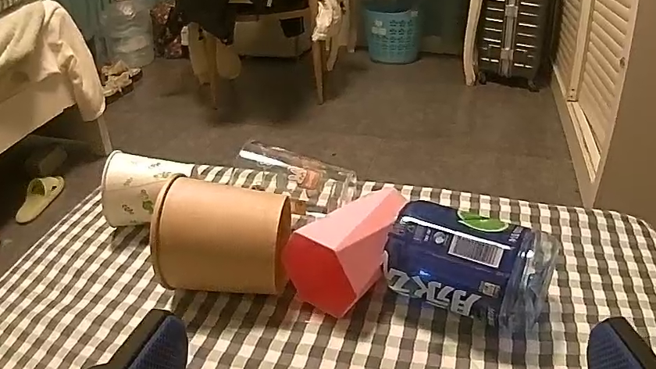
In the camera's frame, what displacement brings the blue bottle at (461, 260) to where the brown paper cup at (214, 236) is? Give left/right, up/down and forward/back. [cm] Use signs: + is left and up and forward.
[+16.2, +1.4, +0.3]
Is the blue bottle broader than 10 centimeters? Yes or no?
No
